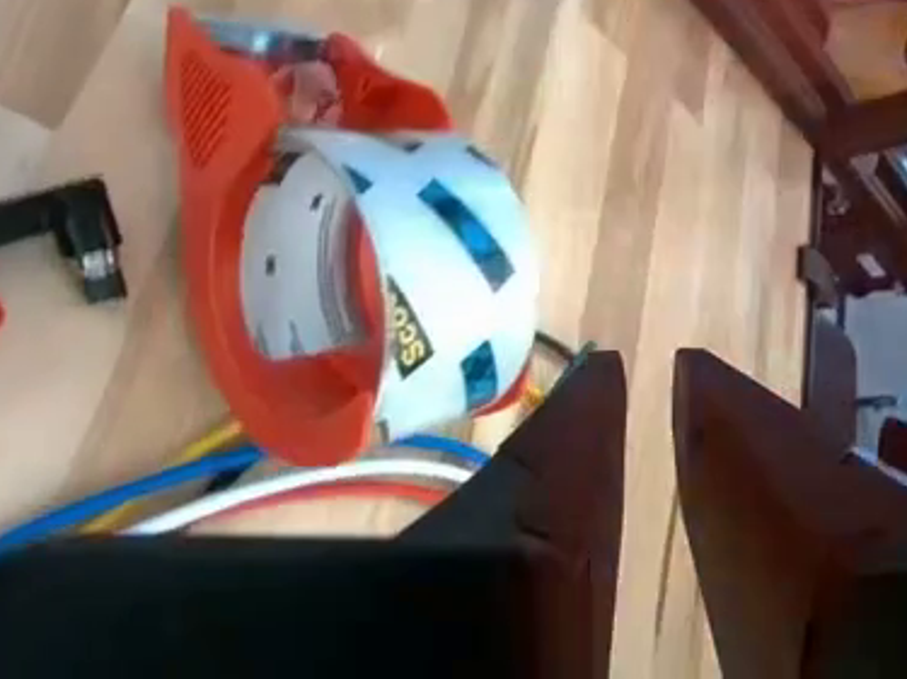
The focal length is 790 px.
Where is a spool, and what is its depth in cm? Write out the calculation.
Position in the image: (315, 317)
Endpoints: (184, 244), (521, 210)
Size in pixels = sqrt((521 - 184)^2 + (244 - 210)^2) = 339 px
Real size: about 9.3 cm
Distance from the camera = focal length * real size / size in pixels = 790 * 9.3 / 339 = 21.7 cm
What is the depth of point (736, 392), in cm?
8.6
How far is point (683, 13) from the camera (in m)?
0.48
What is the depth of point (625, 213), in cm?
40.1
